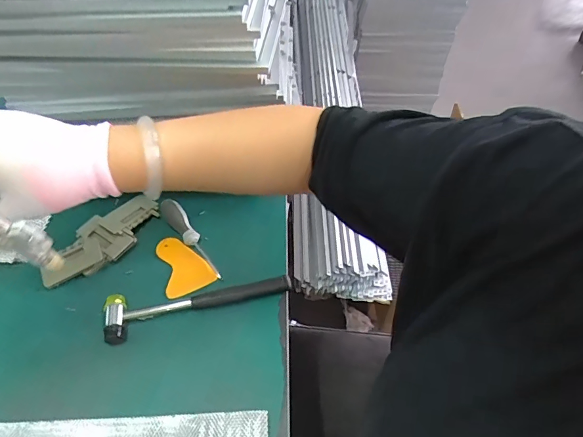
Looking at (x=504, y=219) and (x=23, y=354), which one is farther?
(x=23, y=354)

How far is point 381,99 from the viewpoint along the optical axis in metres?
1.668

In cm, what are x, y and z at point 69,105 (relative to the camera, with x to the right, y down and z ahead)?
(-27.1, -13.8, 49.8)

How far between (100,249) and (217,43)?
34.6 centimetres

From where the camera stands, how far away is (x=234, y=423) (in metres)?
0.458

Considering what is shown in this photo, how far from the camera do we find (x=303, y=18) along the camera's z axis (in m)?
1.303

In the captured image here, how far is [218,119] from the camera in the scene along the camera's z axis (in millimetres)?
378

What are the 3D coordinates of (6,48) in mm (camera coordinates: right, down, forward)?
(-311, -185, 445)

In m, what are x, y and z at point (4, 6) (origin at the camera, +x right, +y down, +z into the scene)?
(-0.289, -0.213, 0.411)

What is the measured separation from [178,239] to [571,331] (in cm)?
50.6

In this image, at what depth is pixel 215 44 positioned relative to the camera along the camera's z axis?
16.22 inches

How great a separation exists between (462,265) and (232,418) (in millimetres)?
326

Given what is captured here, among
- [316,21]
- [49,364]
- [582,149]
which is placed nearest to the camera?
[582,149]

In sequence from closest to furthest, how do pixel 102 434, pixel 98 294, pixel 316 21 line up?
pixel 102 434 → pixel 98 294 → pixel 316 21

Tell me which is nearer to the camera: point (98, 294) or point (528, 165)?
point (528, 165)

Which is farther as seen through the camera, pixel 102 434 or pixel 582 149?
pixel 102 434

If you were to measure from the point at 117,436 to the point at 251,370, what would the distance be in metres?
0.163

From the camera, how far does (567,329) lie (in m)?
0.210

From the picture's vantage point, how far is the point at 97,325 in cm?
53.1

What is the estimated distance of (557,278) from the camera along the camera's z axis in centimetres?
21.9

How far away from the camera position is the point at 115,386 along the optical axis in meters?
0.483

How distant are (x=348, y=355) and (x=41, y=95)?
562 mm

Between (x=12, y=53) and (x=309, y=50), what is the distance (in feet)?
3.094
